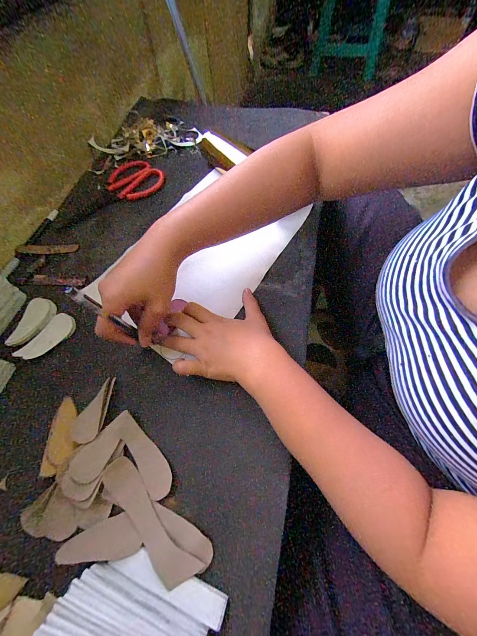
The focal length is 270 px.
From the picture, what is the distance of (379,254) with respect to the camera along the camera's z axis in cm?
32.6

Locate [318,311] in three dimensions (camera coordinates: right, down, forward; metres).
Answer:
(0.111, -0.009, 0.366)

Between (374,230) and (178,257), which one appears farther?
(374,230)

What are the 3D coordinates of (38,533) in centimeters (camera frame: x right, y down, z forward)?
(-18.3, 19.8, 24.3)

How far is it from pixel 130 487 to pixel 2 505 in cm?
12.7

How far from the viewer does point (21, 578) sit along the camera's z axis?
0.746 ft

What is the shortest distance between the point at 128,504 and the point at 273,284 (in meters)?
0.29

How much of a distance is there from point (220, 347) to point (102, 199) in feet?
1.18

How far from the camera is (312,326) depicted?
36.8 cm

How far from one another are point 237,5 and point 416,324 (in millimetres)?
550

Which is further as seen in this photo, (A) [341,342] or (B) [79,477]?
(A) [341,342]

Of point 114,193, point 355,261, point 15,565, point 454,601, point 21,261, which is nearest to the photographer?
point 454,601

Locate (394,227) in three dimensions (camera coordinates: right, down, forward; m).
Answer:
(0.181, -0.105, 0.308)

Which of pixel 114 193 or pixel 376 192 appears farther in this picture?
pixel 114 193

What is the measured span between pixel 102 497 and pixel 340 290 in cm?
35.3

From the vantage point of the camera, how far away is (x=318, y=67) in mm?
488

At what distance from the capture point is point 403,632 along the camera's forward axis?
0.26m

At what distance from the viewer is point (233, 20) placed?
0.43 m

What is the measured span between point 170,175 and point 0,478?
1.640 ft

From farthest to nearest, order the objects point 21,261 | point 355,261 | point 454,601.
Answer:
point 21,261
point 355,261
point 454,601

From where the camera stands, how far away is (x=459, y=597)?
0.17 meters

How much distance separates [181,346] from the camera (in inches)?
12.09

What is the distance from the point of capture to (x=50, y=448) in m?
0.28
